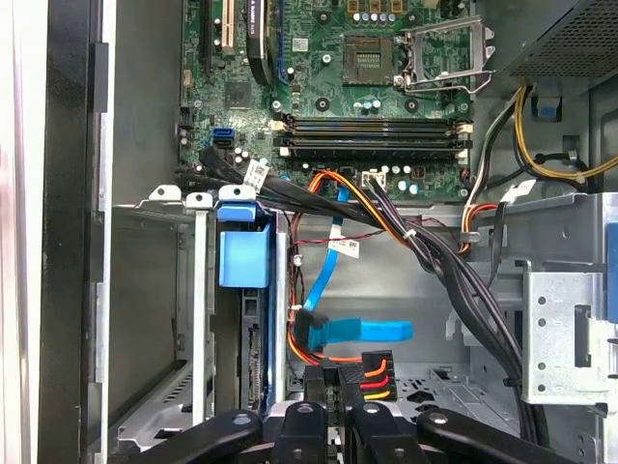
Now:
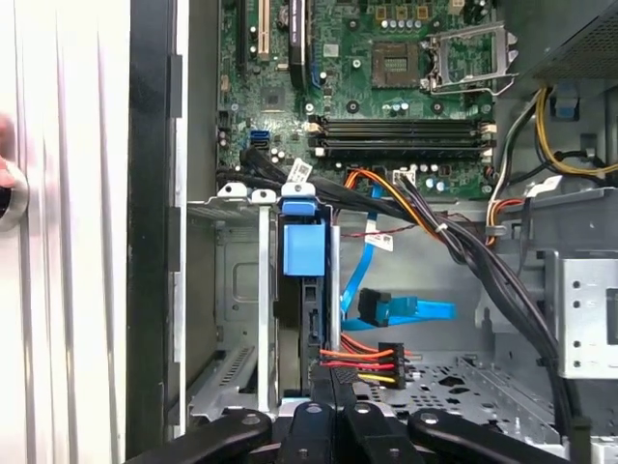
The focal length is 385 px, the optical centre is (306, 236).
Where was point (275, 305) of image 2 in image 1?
[212, 319]
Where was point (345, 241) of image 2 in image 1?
[313, 246]
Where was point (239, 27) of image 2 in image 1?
[203, 19]
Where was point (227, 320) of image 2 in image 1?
[189, 328]
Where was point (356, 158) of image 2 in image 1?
[325, 158]
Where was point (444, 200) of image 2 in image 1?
[419, 204]
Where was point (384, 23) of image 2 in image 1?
[356, 16]
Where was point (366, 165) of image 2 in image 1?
[334, 166]
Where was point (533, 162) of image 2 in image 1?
[512, 165]
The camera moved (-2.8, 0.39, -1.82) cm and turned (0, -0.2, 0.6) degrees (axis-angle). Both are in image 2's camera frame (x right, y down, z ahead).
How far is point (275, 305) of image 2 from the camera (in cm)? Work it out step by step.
In image 1: (212, 319)
Lens distortion: small
With the camera's turn undone = (212, 319) rotated by (0, 0.2, -0.6) degrees = (214, 320)
Shift in x = 214 - 275 = -61 px
Pixels from centre = 214 - 306 = -92 px
Depth = (focal length * move right - pixels from centre * move ahead) / shift = (385 * (-2.8) - (-92) * (-1.82)) / (-61) = (-1078 - 167.44) / (-61) = -1245.44 / (-61) = 20.4 cm
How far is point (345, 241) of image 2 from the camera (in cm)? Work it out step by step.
In image 1: (313, 246)
Lens distortion: small
With the camera's turn undone = (313, 246) rotated by (0, 0.2, -0.6) degrees = (314, 246)
Shift in x = 314 - 345 = -31 px
Pixels from centre = 314 - 306 = 8 px
Depth = (focal length * move right - pixels from centre * move ahead) / shift = (385 * (-2.8) - 8 * (-1.82)) / (-31) = (-1078 - (-14.56)) / (-31) = -1063.44 / (-31) = 34.3 cm
